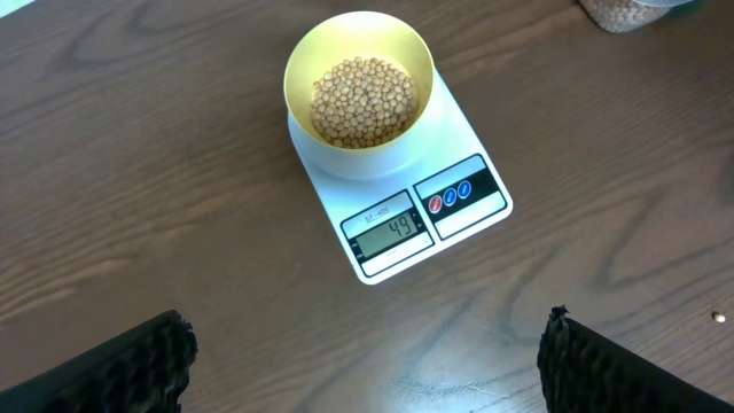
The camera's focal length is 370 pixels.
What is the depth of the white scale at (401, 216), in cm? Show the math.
Physical size ≈ 15.1 cm
Opposite edges: (328, 215), (479, 139)
Size in pixels = √((479 - 328)² + (215 - 139)²) = 169 px
Distance = focal length × physical size / size in pixels = 370 × 15.1 / 169 = 33.1 cm
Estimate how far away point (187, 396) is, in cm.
33.1
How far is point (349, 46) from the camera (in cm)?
32.5
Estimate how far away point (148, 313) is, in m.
0.349
